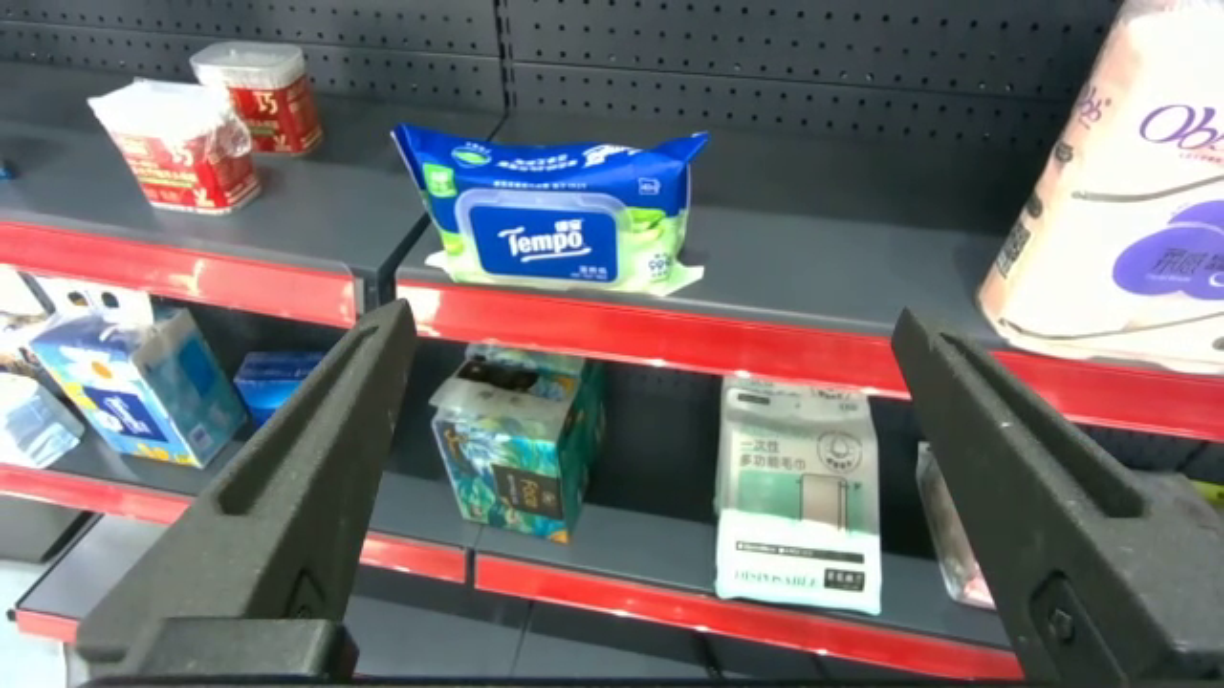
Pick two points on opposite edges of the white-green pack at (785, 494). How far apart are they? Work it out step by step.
True size ≈ 17.3 cm
Opposite edges: (716, 489), (876, 501)
Size in the image = √((876 − 716)² + (501 − 489)²) = 160 px
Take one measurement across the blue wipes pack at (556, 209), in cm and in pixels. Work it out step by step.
True size ≈ 16.4 cm
Opposite edges: (427, 205), (685, 214)
Size in the image = √((685 − 427)² + (214 − 205)²) = 258 px
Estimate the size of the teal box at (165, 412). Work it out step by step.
True size ≈ 19.5 cm
Opposite edges: (104, 322), (201, 466)
Size in the image = √((201 − 104)² + (466 − 322)²) = 174 px
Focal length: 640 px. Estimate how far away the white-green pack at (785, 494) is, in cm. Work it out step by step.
Depth = focal length × true size / size in the image = 640 × 17.3 / 160 = 69.2 cm
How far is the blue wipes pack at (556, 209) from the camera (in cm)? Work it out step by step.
Depth = focal length × true size / size in the image = 640 × 16.4 / 258 = 40.7 cm
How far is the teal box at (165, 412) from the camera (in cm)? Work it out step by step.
Depth = focal length × true size / size in the image = 640 × 19.5 / 174 = 71.7 cm
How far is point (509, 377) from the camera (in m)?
0.647
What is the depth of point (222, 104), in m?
0.472
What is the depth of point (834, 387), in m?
0.418
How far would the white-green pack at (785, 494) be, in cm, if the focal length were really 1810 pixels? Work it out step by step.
Depth = focal length × true size / size in the image = 1810 × 17.3 / 160 = 195.7 cm
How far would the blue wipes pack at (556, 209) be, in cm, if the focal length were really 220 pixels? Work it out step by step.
Depth = focal length × true size / size in the image = 220 × 16.4 / 258 = 14.0 cm
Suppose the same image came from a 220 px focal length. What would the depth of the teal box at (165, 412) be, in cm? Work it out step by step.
Depth = focal length × true size / size in the image = 220 × 19.5 / 174 = 24.7 cm
